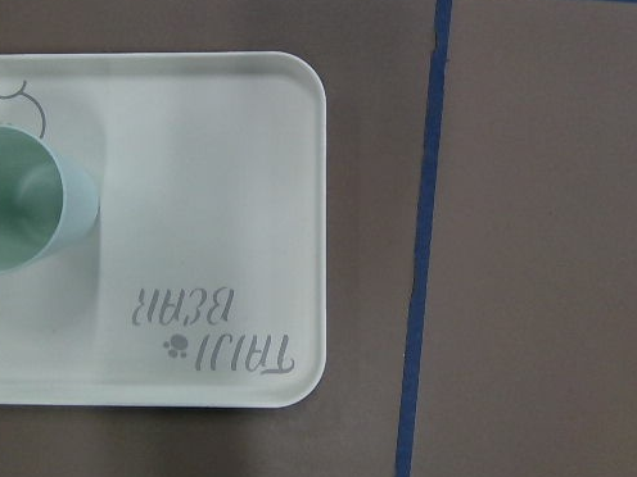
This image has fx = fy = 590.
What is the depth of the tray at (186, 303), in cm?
38.0
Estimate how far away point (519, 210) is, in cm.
37.8
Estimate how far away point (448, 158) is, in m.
0.379
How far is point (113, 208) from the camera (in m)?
0.385
